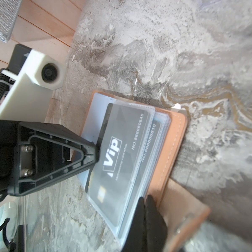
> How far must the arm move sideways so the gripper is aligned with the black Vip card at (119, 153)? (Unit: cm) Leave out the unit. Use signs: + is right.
-2.0
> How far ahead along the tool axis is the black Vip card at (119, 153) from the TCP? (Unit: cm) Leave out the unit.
3.5
